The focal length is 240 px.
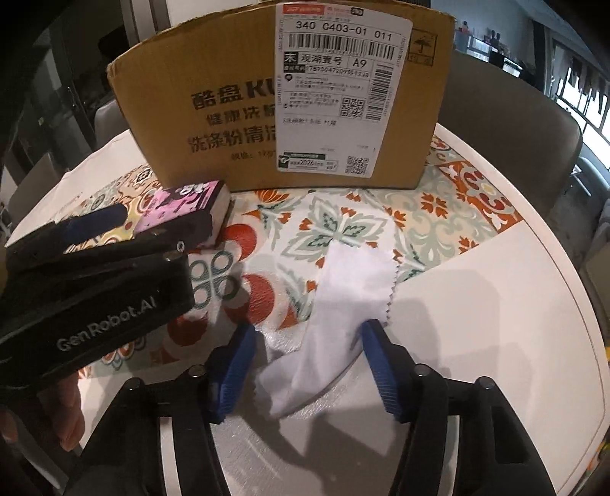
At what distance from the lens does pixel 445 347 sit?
11.5 cm

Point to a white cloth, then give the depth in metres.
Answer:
[336,305], 0.133 metres

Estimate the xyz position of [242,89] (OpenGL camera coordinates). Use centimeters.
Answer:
(-4.0, 10.6, -11.1)

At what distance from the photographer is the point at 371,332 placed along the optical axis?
106 mm

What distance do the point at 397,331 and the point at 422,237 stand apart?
0.075m

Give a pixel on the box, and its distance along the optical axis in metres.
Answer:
(282, 99), 0.119 metres

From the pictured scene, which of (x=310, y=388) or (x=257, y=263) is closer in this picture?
(x=310, y=388)

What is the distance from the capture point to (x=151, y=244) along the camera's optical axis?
0.234 feet

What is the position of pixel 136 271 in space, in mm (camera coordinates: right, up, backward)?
(-53, -3, -58)

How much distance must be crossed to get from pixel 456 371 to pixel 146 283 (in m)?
0.155

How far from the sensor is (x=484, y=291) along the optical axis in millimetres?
130

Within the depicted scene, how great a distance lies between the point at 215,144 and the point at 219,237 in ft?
0.229

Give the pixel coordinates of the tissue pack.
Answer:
[183,208]

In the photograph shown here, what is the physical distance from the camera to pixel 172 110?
116 millimetres

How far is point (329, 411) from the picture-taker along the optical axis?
102 millimetres

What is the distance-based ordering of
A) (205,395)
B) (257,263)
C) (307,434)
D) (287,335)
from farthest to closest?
(257,263), (287,335), (307,434), (205,395)

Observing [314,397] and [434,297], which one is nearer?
[314,397]

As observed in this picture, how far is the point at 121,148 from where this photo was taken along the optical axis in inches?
12.86

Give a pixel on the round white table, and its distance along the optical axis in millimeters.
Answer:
(496, 305), 124 millimeters

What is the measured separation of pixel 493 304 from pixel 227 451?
0.623 feet

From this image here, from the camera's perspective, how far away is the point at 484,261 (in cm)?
14.2
